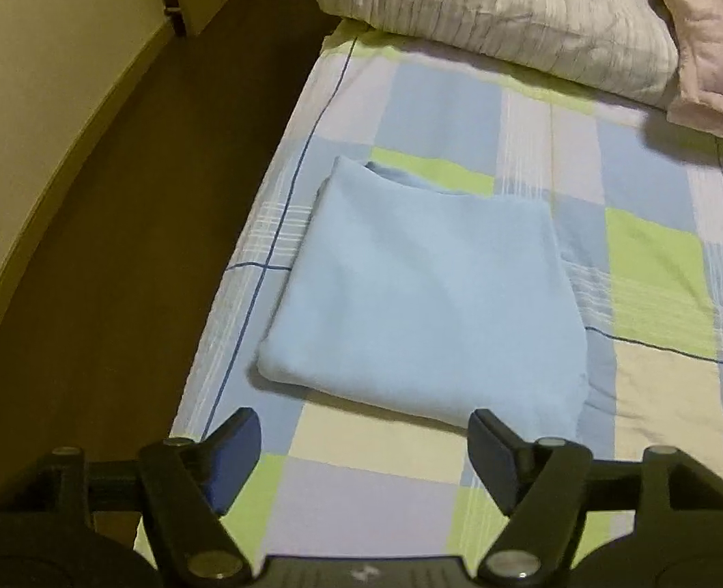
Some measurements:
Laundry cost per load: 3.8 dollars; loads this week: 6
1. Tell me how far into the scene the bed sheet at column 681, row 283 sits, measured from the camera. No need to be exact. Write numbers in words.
Fifty centimetres.
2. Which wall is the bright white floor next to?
The floor isn't bright white; it is dark brown, and it runs beside the pale wall on the left.
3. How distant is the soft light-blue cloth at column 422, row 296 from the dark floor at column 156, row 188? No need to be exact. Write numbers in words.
One hundred four centimetres.
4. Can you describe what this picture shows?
A folded light-blue cloth lies on a bed with a patchwork-patterned sheet, with pillows at the top, a dark floor to the left and black gripper fingers at the bottom.
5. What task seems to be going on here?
Folding cloth on a bed
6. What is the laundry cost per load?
3.8 dollars
